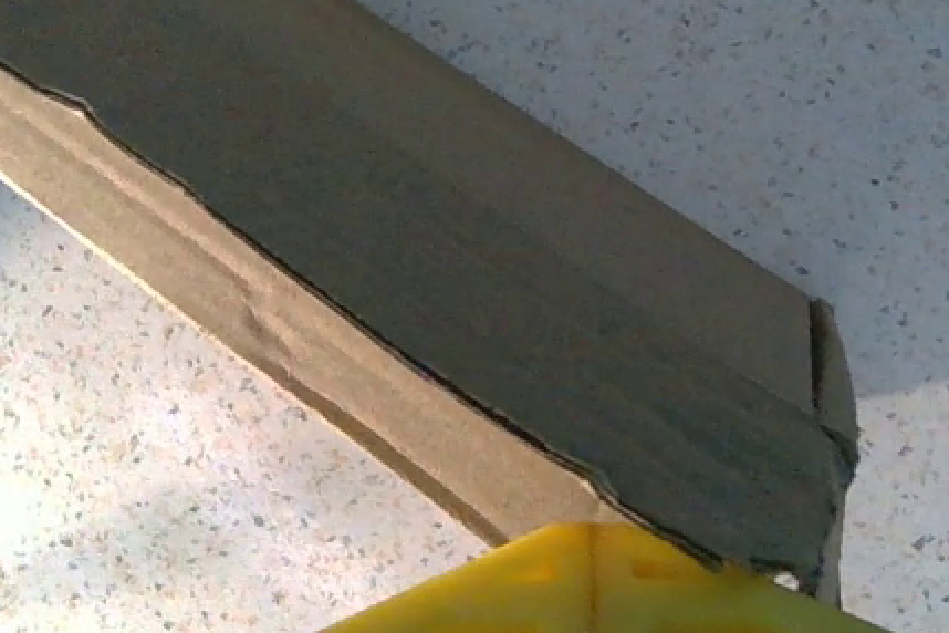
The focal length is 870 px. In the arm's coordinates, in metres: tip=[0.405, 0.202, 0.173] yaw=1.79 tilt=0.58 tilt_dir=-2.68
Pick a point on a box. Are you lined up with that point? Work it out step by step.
Box: pixel (543, 344)
Going straight down, the gripper lands at: (680, 421)
Error right in the image ≈ -0.007 m
Error up in the image ≈ 0.024 m
Image right, in the arm's axes = (cos(yaw), sin(yaw)) = (cos(1.79), sin(1.79)) = (-0.217, 0.976)
Image up, in the arm's axes = (-sin(yaw), cos(yaw)) = (-0.976, -0.217)
Move = error right × image right + error up × image up = -0.007 × (-0.217, 0.976) + 0.024 × (-0.976, -0.217) = (-0.022, -0.012) m
New position = tip + move = (0.405, 0.202) + (-0.022, -0.012) = (0.383, 0.190) m
Length of the move = √((-0.022)² + (-0.012)²) = 0.025 m
Lined up (within 0.02 m)? 0.025 ≥ 0.02, so no
